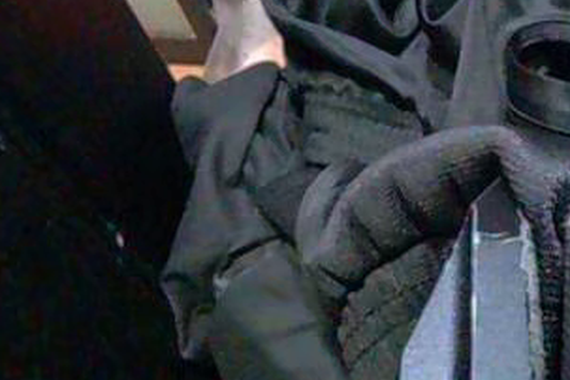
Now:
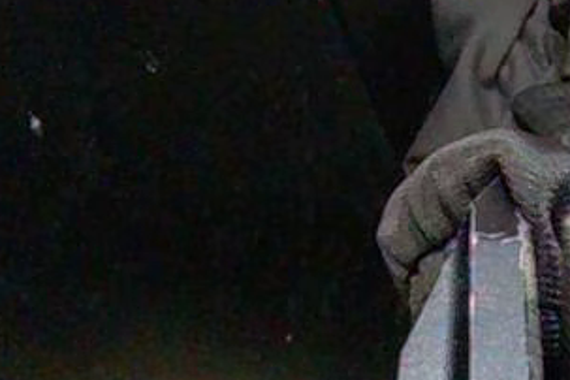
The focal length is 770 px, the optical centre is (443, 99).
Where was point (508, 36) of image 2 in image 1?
[247, 131]
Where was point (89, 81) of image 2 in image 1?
out of view
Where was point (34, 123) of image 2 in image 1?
out of view
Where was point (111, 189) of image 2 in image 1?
out of view
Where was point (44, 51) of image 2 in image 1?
out of view
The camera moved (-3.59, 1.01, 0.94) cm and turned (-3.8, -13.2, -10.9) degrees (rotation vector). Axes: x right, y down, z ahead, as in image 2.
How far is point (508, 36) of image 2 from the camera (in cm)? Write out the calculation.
In image 1: (247, 131)
Lens distortion: small
Corrected for the turn = (247, 131) rotated by (3.8, 13.2, 10.9) degrees = (430, 60)
Disparity in x = 430 - 508 = -78 px
Pixels from centre = 430 - 443 = -13 px
Depth = (focal length × move right - pixels from centre × move ahead) / disparity = (770 × (-3.59) - (-13) × 0.94) / (-78) = (-2764.3 - (-12.22)) / (-78) = -2752.08 / (-78) = 35.3 cm
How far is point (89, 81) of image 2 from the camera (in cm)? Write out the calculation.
In image 1: out of view, so can't triangulate
Depth ≈ 16.7 cm
